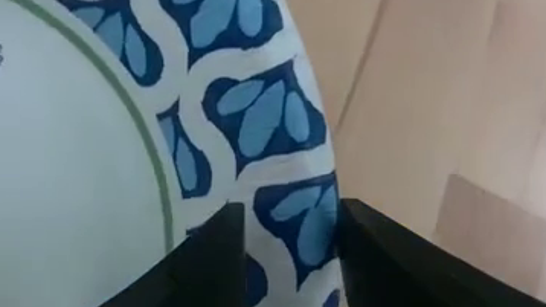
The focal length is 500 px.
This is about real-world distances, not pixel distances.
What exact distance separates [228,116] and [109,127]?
0.101ft

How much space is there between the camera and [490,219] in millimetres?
170

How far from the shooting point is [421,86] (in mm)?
166

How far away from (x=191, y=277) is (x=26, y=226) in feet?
0.211

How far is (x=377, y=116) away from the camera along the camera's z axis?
0.521ft

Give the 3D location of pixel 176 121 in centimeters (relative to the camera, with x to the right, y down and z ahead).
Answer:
(-2.4, -0.8, 12.2)

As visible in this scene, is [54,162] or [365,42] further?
[365,42]

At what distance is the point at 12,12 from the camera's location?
11.3 centimetres

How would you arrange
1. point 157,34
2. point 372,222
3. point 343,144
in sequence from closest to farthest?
point 372,222 → point 157,34 → point 343,144

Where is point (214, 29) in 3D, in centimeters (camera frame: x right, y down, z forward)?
(-1.4, -2.8, 11.1)

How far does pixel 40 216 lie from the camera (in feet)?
0.378

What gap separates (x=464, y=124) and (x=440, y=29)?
33 mm

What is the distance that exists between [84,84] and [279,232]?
2.36 inches

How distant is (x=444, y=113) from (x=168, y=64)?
97mm

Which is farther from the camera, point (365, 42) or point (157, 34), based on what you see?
point (365, 42)

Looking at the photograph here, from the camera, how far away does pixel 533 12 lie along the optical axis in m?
0.189

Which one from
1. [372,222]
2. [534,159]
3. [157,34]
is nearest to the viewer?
[372,222]

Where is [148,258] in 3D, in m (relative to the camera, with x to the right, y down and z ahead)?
(-0.031, 0.026, 0.124)

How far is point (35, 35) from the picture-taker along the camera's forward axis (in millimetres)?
115

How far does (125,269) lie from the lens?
122 millimetres

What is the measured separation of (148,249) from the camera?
0.124m

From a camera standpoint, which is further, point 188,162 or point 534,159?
point 534,159

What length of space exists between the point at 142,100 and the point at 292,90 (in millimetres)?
39
